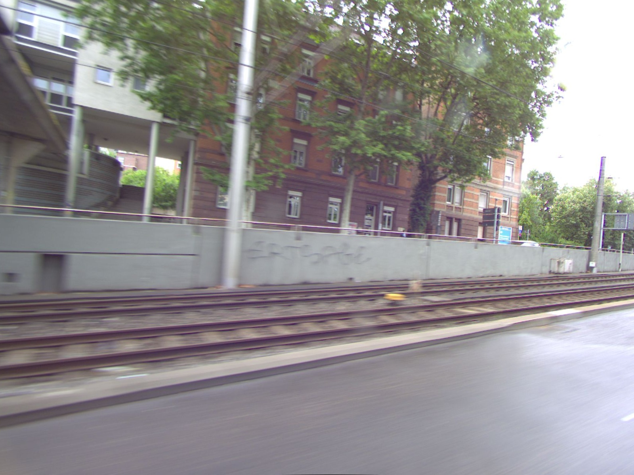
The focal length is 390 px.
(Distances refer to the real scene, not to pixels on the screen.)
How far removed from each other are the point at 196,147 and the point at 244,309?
20889 millimetres

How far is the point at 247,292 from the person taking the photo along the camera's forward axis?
424 inches

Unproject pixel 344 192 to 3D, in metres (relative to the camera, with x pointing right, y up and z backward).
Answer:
(1.83, 2.86, -25.66)

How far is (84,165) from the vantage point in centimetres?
2644

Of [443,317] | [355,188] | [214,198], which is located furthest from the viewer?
[355,188]

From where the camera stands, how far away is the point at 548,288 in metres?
13.2

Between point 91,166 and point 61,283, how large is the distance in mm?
19238

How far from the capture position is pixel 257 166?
93.5 ft

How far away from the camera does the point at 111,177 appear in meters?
29.0

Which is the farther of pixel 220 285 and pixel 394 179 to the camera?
pixel 394 179

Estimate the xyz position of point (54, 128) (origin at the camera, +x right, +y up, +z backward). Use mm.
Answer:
(-12612, 5014, -19327)

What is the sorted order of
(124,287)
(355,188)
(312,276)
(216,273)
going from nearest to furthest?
(124,287) < (216,273) < (312,276) < (355,188)

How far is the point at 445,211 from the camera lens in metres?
36.5

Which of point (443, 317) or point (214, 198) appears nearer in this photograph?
point (443, 317)

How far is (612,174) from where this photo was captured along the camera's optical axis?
63394 mm

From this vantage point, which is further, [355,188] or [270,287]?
[355,188]

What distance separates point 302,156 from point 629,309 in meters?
24.4

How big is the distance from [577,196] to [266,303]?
65774 millimetres

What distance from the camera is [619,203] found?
6338 cm

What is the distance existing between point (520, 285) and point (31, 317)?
46.1 ft

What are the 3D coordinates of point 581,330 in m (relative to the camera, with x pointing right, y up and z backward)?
(4.56, -1.54, -6.54)

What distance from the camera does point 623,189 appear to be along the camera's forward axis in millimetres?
63758

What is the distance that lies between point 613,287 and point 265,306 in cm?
1460
